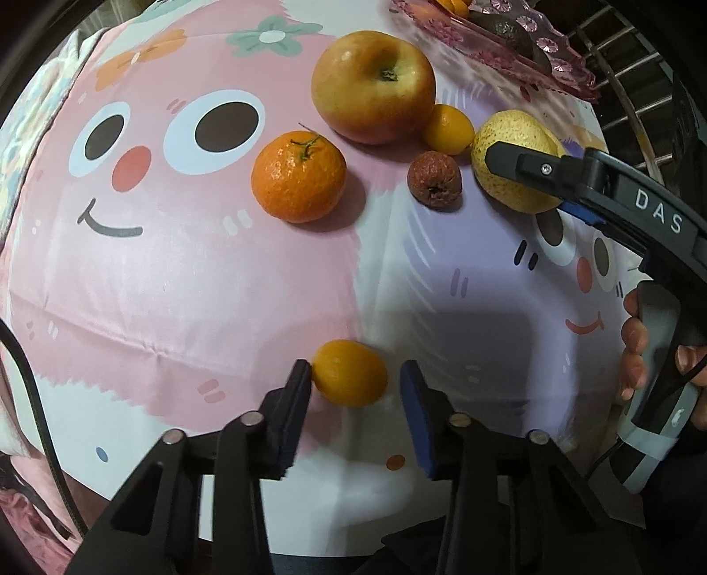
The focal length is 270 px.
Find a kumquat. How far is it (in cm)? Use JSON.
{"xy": [350, 373], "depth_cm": 11.6}
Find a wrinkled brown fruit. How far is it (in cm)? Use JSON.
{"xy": [435, 178], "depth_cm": 12.5}
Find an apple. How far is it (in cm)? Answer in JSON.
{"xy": [374, 93], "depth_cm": 9.7}
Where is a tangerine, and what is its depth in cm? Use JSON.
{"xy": [298, 177], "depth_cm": 10.1}
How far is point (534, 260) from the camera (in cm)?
16.5
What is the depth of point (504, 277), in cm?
15.9
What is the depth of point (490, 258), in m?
0.156
